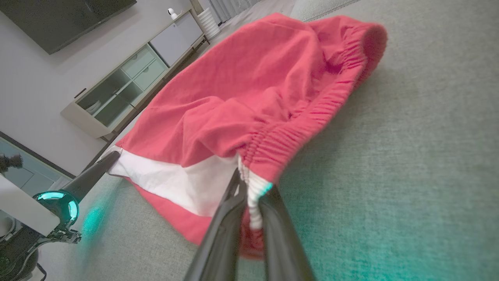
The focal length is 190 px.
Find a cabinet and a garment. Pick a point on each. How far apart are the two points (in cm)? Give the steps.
Cabinet: pixel (129, 86), depth ≈ 187.1 cm
Garment: pixel (249, 90), depth ≈ 18.3 cm
Difference in the image plane ≈ 134.6 cm
Depth difference = 187.1 - 18.3 = 168.8 cm
Distance = √(difference in the image plane² + depth difference²) = √(134.6² + 168.8²) = 215.9 cm
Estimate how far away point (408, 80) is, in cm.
11.9
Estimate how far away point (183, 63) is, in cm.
259.3
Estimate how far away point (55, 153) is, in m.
1.618
